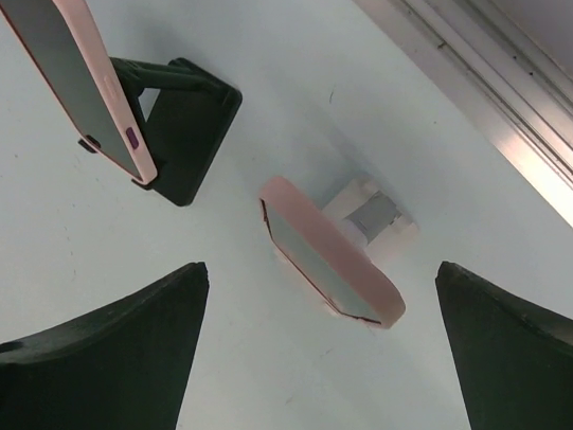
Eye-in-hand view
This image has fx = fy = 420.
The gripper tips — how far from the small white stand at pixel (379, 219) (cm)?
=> 18.1 cm
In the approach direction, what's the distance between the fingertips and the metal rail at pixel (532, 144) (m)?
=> 0.157 m
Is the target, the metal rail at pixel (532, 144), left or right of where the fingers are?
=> Right
